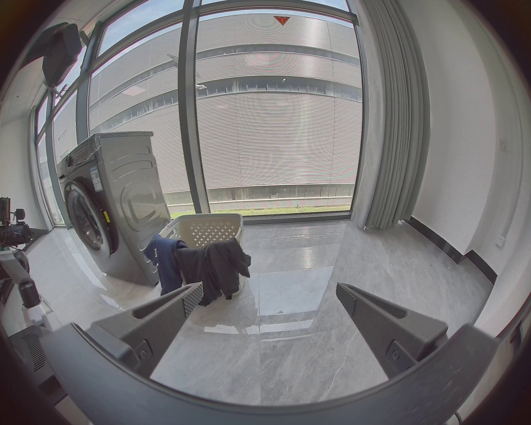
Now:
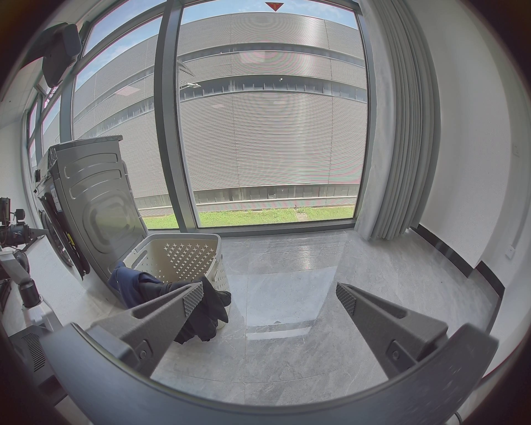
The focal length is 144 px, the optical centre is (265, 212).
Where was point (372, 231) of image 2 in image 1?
[366, 220]
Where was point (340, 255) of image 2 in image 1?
[338, 240]
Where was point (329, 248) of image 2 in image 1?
[328, 234]
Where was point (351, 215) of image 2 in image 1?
[348, 208]
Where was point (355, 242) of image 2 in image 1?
[351, 230]
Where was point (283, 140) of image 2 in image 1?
[288, 141]
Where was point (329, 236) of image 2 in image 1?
[328, 225]
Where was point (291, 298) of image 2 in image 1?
[296, 271]
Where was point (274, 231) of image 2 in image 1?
[280, 220]
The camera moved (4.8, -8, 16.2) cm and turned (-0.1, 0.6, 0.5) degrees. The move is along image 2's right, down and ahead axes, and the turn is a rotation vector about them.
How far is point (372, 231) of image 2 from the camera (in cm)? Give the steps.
Same point in image 1: (366, 220)
Lens distortion: too large to triangulate
Estimated depth ~ 93.8 cm
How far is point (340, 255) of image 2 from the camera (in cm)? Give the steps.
Same point in image 1: (338, 240)
Lens distortion: too large to triangulate
Estimated depth ~ 88.6 cm
